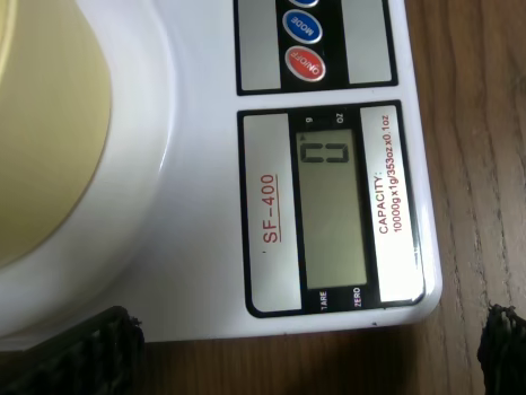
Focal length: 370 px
Estimate depth: the blue button seen at <303, 26>. Use a full sentence.
=> The camera is 5.3 in from the blue button seen at <303, 26>.
Does the display seen at <325, 147> measure wider than 1.6 in across? Return a boolean.
=> False
Straight-line distance, the scale seen at <255, 210> to the display seen at <325, 147>? Tell me briefly.
=> Estimated: 1.2 in.
How long is it, the display seen at <325, 147>? Tell me briefly.
=> close to 2.0 in
